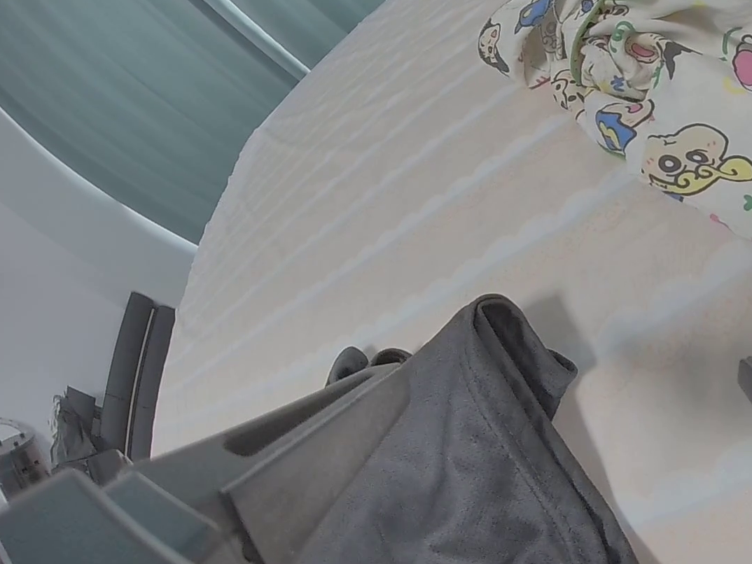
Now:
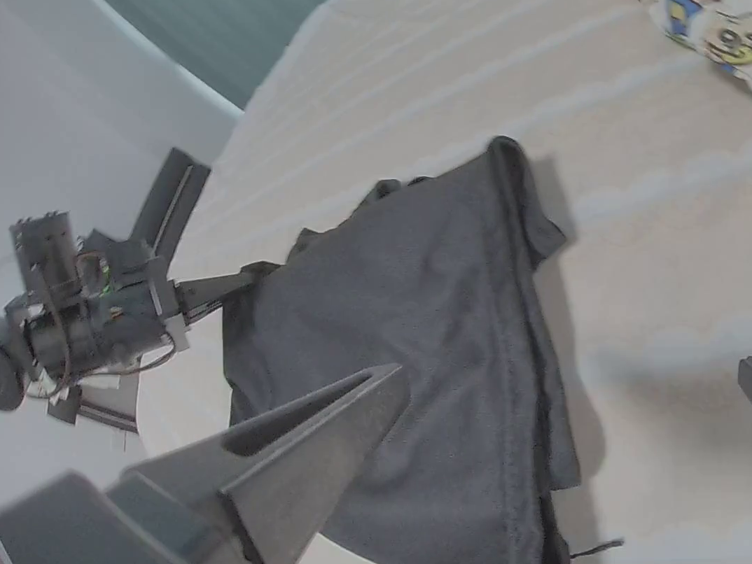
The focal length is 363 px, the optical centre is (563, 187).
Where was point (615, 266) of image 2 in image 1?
[606, 420]
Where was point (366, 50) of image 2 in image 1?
[306, 184]
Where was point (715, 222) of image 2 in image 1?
[696, 356]
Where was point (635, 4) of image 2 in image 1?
[564, 114]
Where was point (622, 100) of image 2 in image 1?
[573, 232]
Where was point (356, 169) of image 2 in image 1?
[319, 328]
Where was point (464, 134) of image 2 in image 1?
[420, 284]
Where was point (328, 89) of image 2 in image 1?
[275, 230]
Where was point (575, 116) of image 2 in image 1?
[529, 256]
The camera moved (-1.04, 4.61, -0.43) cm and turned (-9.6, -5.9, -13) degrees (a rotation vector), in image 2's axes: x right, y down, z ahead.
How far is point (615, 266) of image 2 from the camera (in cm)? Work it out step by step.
Same point in image 1: (606, 420)
Lens distortion: too large to triangulate
Depth by eye ≈ 16.5 cm
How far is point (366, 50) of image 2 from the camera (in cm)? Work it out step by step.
Same point in image 1: (306, 184)
Lens distortion: too large to triangulate
Depth by eye ≈ 50.1 cm
